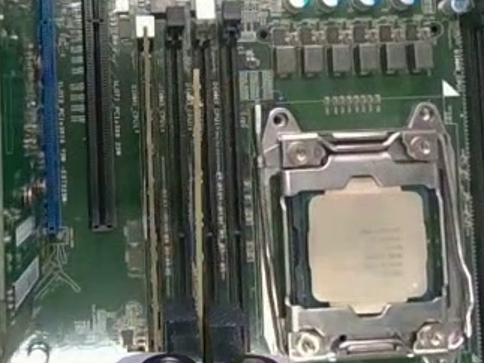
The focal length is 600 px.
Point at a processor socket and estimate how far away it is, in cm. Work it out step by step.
Location: (370, 282)
Edge pixels: (263, 245), (462, 239)
Size in the image = √((462 - 263)² + (245 - 239)²) = 199 px
Actual size ≈ 7.5 cm
Distance from the camera = focal length × actual size / size in the image = 600 × 7.5 / 199 = 22.6 cm
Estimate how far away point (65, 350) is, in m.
0.217
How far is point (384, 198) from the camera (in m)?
0.217
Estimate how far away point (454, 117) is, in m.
0.225
